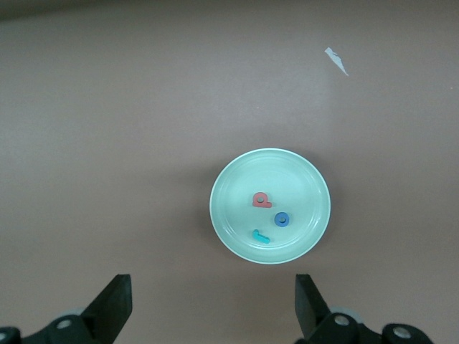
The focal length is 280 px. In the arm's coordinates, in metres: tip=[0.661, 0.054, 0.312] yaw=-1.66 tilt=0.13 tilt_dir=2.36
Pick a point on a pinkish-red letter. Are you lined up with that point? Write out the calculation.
Pinkish-red letter: at (262, 200)
Where the gripper would land: (240, 177)
Error right in the picture ≈ 0.036 m
Error up in the picture ≈ -0.041 m
Picture right, in the arm's axes = (cos(yaw), sin(yaw)) = (cos(-1.66), sin(-1.66)) = (-0.089, -0.996)
Picture up, in the arm's axes = (-sin(yaw), cos(yaw)) = (0.996, -0.089)
Move = error right * picture right + error up * picture up = 0.036 * (-0.089, -0.996) + (-0.041) * (0.996, -0.089) = (-0.044, -0.032) m
New position = tip + move = (0.661, 0.054) + (-0.044, -0.032) = (0.617, 0.022) m
Length of the move = sqrt((-0.044)^2 + (-0.032)^2) = 0.054 m
Lined up (within 0.02 m)? 0.054 >= 0.02, so no
